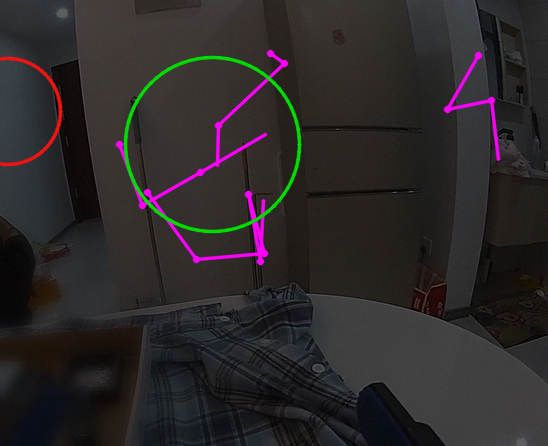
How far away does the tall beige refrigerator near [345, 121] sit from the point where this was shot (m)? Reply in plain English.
It's about 1.26 m away.
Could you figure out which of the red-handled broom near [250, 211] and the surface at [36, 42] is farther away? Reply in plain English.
Farther: the surface at [36, 42]
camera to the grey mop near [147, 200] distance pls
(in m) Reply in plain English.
Roughly 1.64 m.
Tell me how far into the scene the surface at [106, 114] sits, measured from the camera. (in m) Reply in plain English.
I'd estimate 1.52 m.
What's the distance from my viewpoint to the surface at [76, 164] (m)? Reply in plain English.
Maybe 3.89 m.
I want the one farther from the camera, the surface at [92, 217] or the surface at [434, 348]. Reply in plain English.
The surface at [92, 217], by depth.
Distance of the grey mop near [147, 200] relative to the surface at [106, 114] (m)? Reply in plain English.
That's roughly 0.49 m.
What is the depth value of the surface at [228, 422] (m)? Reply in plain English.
About 0.27 m from the camera.
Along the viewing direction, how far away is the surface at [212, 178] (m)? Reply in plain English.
About 1.69 m.
